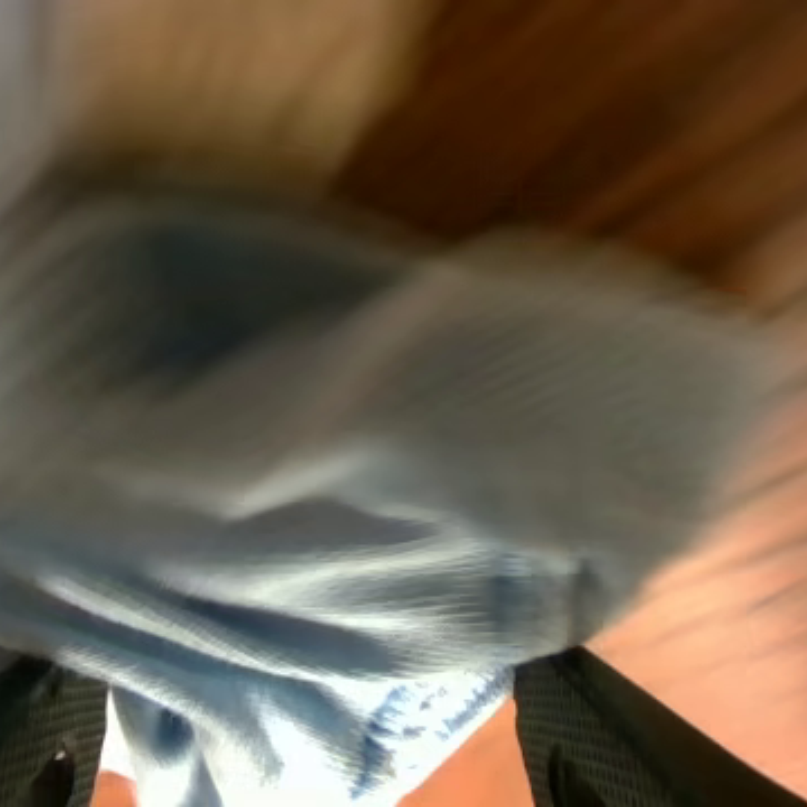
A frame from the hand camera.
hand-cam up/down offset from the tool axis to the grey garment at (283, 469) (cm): up 3
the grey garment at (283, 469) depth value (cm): 8
